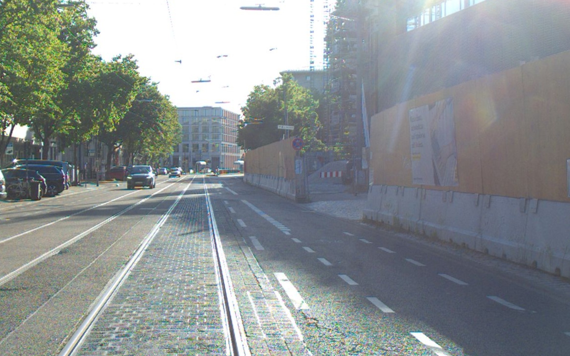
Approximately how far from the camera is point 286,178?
43.8 meters

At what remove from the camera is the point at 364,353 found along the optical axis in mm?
6548

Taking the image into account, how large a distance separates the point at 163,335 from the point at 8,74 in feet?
104

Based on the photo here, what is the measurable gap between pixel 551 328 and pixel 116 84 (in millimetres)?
43267

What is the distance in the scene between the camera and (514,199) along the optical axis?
13320 millimetres

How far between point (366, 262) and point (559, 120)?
3456 mm

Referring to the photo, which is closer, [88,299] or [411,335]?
[411,335]

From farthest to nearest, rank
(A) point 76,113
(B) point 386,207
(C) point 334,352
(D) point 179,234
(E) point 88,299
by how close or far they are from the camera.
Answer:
(A) point 76,113
(B) point 386,207
(D) point 179,234
(E) point 88,299
(C) point 334,352

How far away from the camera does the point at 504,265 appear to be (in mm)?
12229

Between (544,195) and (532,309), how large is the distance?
410cm

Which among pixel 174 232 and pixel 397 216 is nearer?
pixel 174 232

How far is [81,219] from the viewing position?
884 inches

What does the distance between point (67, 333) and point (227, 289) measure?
2891mm

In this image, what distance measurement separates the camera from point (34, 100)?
38821mm

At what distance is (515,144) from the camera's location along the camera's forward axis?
13224 millimetres

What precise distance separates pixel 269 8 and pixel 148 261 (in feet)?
73.8

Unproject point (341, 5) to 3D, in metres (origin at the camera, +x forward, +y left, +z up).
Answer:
(76.95, -5.39, 15.90)

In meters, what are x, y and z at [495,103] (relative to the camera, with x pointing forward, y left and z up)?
(13.93, -3.64, 1.22)

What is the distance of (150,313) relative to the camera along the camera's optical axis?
831 cm

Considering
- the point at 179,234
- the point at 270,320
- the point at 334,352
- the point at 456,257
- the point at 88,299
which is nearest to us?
the point at 334,352

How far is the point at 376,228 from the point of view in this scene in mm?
19858

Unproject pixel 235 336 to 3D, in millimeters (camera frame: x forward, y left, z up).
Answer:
(7108, 441, -1353)

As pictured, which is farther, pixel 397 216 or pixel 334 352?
pixel 397 216
